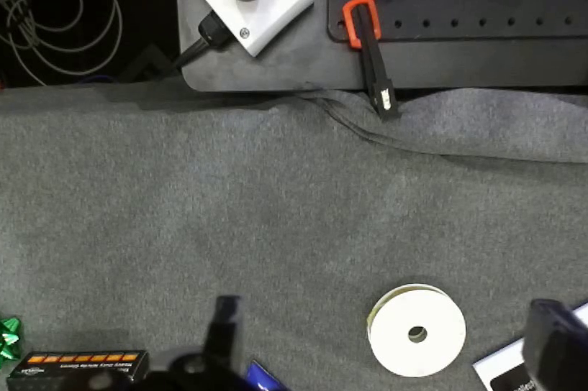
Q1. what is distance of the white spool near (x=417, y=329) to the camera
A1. 0.573 meters.

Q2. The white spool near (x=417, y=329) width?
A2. 0.102 meters.

